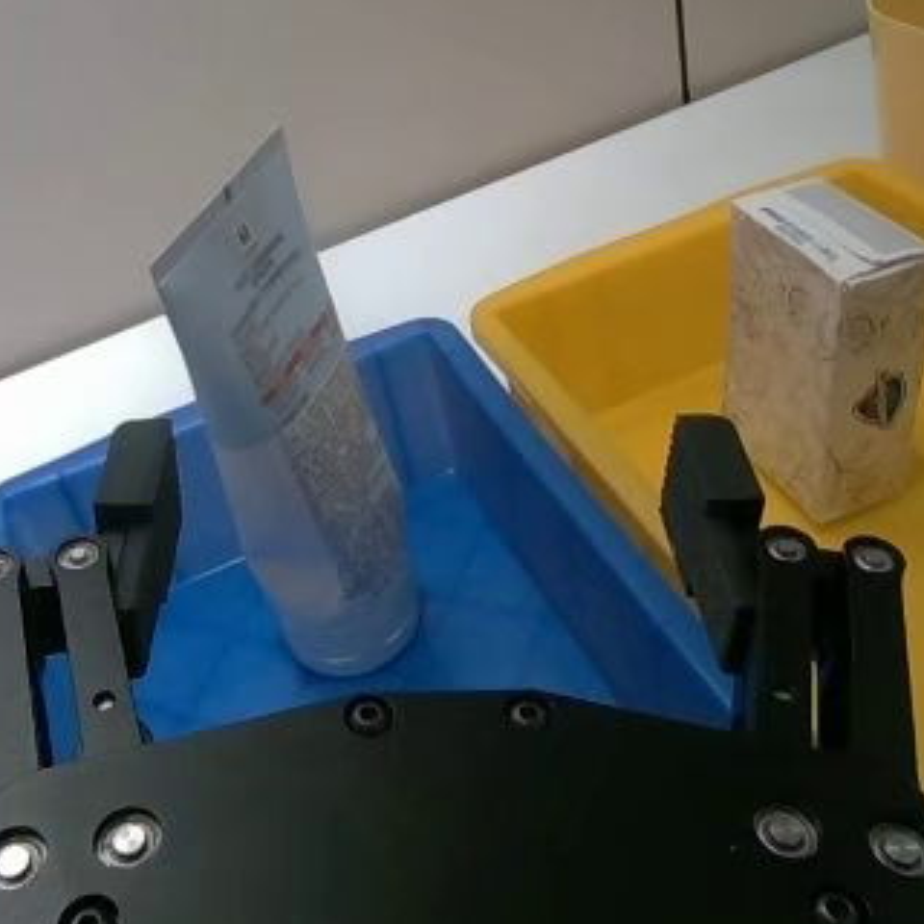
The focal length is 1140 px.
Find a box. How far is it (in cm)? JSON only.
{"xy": [833, 347], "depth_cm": 35.0}
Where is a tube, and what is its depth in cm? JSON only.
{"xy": [290, 411], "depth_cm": 30.9}
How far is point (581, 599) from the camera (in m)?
0.347
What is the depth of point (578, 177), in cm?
62.5
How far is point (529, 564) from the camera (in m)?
0.391
